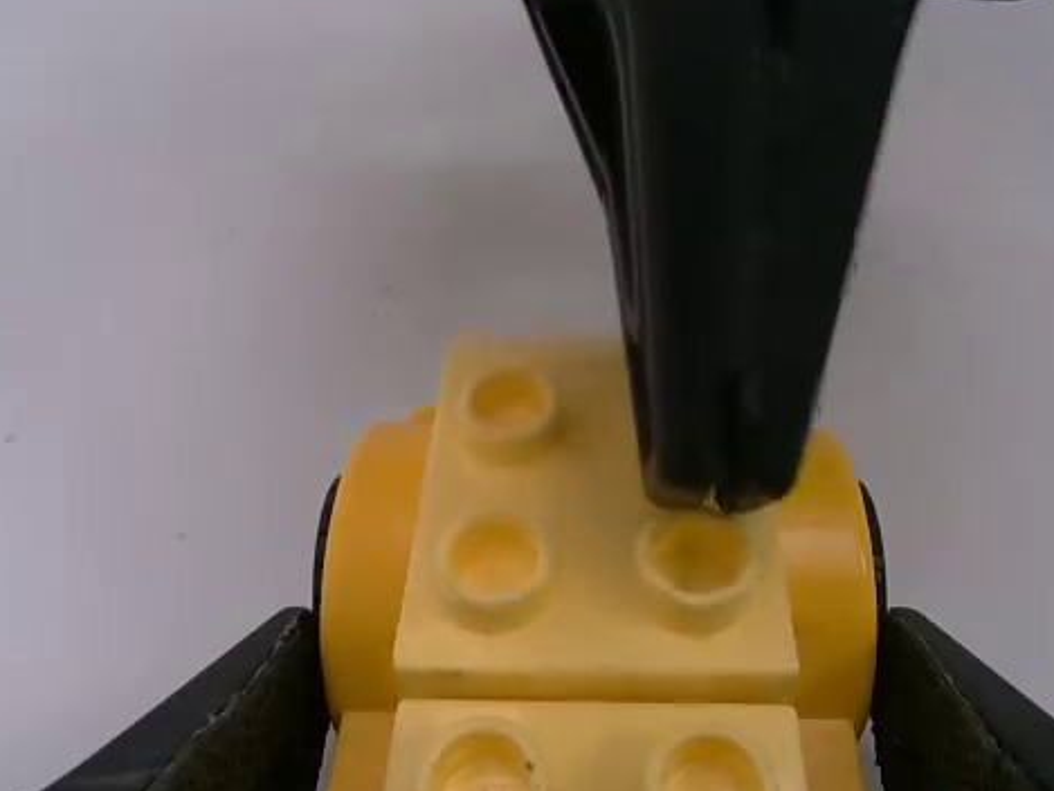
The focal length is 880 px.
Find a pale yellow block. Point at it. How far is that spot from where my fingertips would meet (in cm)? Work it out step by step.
Where the fingertips would meet: at (590, 661), depth ≈ 9.5 cm
Pale yellow block: at (500, 785), depth ≈ 6.4 cm
Ahead = object depth - fingertip depth = 6.4 - 9.5 = -3.1 cm
Right of the fingertips ≈ -0.7 cm
Down from the fingertips ≈ -0.2 cm
Distance = √(ahead² + right² + down²) = √((-3.1)² + (-0.7)² + (-0.2)²) = 3.2 cm
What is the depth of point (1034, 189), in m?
0.18
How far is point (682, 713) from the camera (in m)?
0.07
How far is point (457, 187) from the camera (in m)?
0.18
